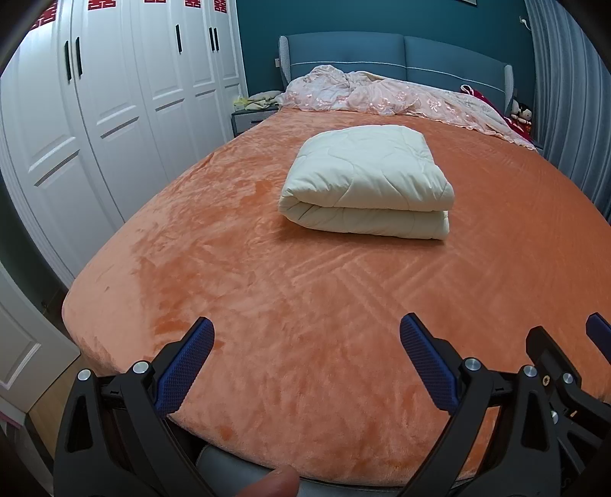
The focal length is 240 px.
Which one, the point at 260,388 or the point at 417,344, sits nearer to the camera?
the point at 417,344

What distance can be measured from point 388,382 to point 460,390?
0.155 m

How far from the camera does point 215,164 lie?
2.078ft

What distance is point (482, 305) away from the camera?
23.1cm

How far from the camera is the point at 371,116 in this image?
106.1 centimetres

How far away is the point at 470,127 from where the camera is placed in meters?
1.017

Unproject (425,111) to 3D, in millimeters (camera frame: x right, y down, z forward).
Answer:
(714, -818, 1092)

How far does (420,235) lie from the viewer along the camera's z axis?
0.321m

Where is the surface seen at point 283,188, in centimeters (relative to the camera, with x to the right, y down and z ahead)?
(-3.0, -8.4, 31.9)

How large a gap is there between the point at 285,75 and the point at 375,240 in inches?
70.20

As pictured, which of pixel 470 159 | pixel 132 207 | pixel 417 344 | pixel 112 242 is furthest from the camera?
pixel 132 207

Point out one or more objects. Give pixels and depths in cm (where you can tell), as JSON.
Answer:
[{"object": "nightstand", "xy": [249, 119], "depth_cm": 168.7}, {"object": "orange bed cover", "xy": [267, 305], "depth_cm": 26.5}, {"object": "crumpled pink floral cover", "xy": [381, 95], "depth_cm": 113.2}, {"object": "cream quilted blanket", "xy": [366, 184], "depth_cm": 29.1}, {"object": "blue headboard", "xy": [401, 52]}]

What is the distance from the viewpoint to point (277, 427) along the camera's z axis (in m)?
0.164

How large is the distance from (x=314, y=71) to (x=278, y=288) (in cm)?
167.7

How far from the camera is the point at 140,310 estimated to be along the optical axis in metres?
0.256

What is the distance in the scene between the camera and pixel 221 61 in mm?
1377

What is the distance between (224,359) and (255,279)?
0.115 meters
